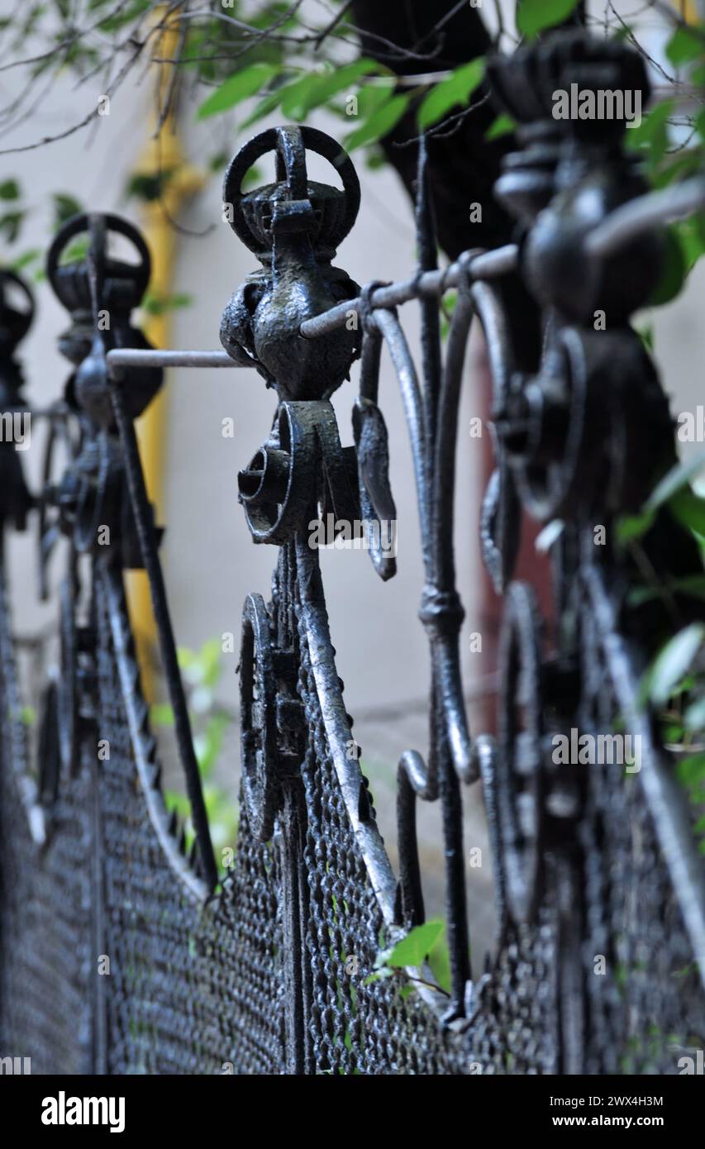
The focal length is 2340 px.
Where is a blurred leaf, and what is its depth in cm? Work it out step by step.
Position in the image: (329, 86)
Edges: (283, 111), (373, 59)
Size in the image = √((373 − 283)² + (111 − 59)²) = 104 px
Physical size ≈ 6.4 cm
Depth = focal length × physical size ÷ size in the image = 2340 × 6.4 ÷ 104 = 144.0 cm
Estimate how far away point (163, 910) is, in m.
1.548
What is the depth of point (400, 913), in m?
1.201
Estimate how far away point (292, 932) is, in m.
1.306
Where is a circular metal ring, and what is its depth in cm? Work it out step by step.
Position in the image: (292, 174)
Edges: (223, 180), (354, 170)
Size in the image = √((354 − 223)² + (180 − 170)²) = 131 px
Physical size ≈ 7.3 cm
Depth = focal length × physical size ÷ size in the image = 2340 × 7.3 ÷ 131 = 130.4 cm
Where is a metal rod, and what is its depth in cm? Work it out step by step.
Position in the image: (335, 312)
Edges: (111, 374), (515, 258)
Size in the image = √((515 − 111)² + (374 − 258)²) = 420 px
Physical size ≈ 21.4 cm
Depth = focal length × physical size ÷ size in the image = 2340 × 21.4 ÷ 420 = 119.2 cm
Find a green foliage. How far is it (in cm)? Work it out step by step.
Position in the image: (236, 88)
Edges: (197, 116), (272, 64)
Size in the image = √((272 − 197)² + (116 − 64)²) = 91 px
Physical size ≈ 5.8 cm
Depth = focal length × physical size ÷ size in the image = 2340 × 5.8 ÷ 91 = 149.1 cm
